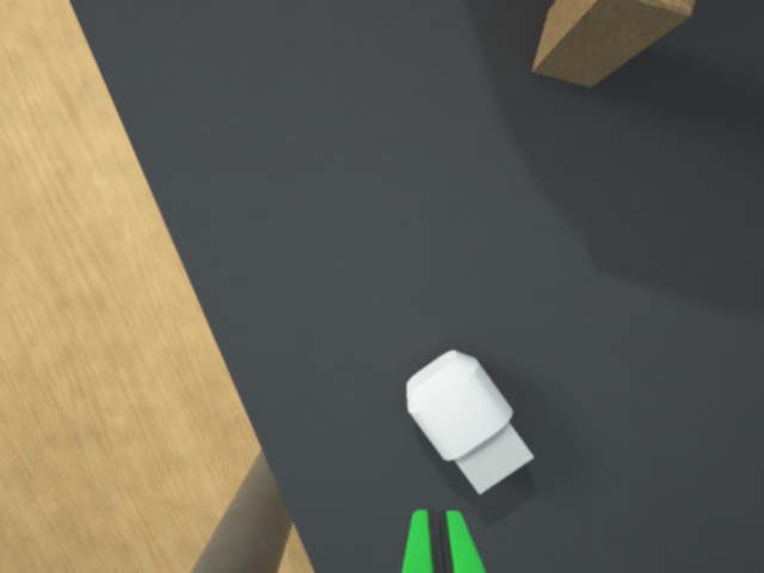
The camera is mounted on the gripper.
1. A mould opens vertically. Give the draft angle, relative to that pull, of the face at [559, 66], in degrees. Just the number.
0
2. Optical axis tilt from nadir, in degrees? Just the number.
6
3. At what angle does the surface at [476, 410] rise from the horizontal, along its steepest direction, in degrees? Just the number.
1
